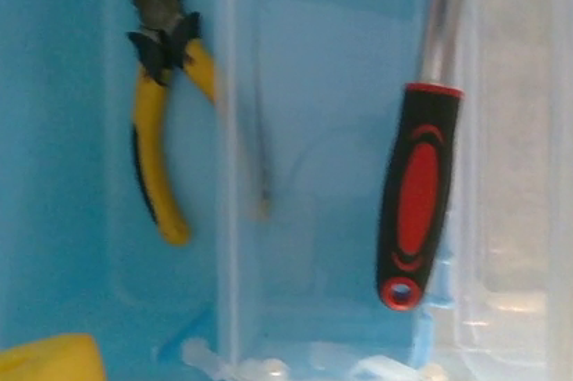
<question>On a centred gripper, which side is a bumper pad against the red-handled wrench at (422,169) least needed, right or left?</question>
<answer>left</answer>
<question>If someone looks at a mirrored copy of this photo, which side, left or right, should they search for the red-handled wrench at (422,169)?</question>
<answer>left</answer>
